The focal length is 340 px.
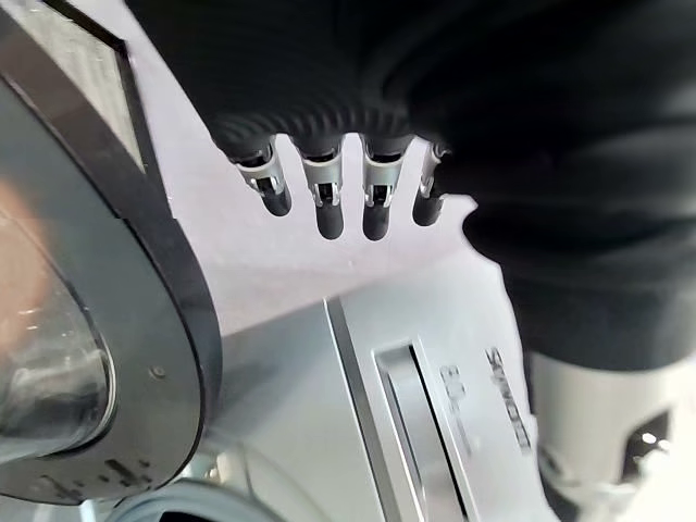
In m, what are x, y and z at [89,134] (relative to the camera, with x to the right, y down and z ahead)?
(-0.113, -0.063, 0.145)

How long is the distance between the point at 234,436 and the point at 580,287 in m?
0.29

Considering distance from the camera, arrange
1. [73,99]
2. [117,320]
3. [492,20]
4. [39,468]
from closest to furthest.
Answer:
1. [492,20]
2. [73,99]
3. [117,320]
4. [39,468]

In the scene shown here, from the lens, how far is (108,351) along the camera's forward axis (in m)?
0.20

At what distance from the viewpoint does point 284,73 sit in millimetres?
67

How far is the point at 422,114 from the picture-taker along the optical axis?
6.6 centimetres

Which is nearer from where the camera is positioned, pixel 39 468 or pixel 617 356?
pixel 617 356

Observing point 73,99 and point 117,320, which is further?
point 117,320

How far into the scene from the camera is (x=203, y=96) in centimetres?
7.6

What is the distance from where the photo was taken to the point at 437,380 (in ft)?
0.79

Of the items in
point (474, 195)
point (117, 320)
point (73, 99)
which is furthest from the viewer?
point (117, 320)

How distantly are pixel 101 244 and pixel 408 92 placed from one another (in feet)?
0.55

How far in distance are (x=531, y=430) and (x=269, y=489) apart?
0.20 metres

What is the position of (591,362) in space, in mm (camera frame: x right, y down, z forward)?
(46, 16, 67)

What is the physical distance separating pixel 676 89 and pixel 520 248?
3.0 centimetres

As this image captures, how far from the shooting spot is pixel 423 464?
24.0 centimetres

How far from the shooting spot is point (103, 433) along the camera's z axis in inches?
9.61

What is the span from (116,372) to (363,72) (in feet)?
0.75

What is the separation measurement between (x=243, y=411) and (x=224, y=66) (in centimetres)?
27.2

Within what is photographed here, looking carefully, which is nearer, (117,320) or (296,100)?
(296,100)

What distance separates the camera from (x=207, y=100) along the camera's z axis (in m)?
0.08

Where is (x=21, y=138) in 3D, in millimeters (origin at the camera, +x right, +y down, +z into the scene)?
(-136, -58, 138)

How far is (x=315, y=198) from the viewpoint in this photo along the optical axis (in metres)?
0.16
